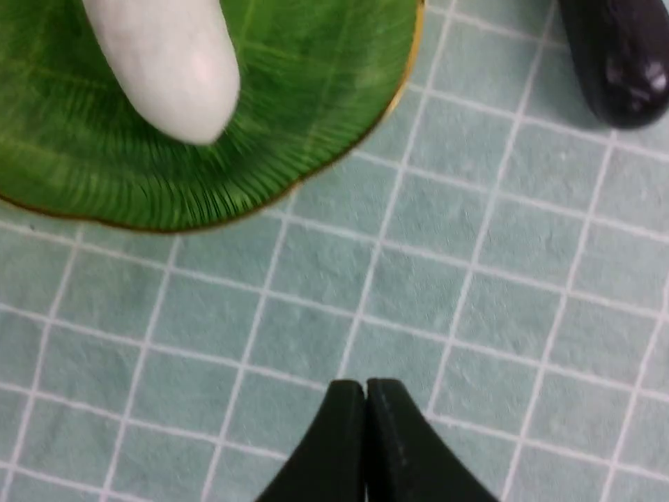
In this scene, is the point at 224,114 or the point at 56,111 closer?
the point at 224,114

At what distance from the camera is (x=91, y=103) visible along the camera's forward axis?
30.8 cm

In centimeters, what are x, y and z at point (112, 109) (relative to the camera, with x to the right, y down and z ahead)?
(-10.7, -6.8, 30.9)

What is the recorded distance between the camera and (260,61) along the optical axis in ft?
1.02

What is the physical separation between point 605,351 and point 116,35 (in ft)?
0.88

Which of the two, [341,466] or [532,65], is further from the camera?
[532,65]

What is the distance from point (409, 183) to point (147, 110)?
126 mm

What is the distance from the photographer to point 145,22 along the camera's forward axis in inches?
10.39

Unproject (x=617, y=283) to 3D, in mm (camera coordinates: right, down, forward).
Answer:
(140, 16, 311)

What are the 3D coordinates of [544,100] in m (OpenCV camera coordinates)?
(0.103, -0.074, 0.312)

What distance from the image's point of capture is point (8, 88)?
30.2 cm

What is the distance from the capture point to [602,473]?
1.025ft

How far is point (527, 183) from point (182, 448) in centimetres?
21.5

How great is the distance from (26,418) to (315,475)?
0.920 feet

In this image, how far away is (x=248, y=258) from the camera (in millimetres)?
311

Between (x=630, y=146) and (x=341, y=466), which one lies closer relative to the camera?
(x=341, y=466)

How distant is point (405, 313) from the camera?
0.31 metres

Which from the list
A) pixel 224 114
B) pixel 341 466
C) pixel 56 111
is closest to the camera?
pixel 341 466

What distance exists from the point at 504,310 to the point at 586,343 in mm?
43

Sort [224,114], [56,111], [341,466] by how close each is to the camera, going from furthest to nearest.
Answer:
[56,111] > [224,114] > [341,466]

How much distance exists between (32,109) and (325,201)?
0.14m

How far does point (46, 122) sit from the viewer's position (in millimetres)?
304

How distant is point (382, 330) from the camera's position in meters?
0.31
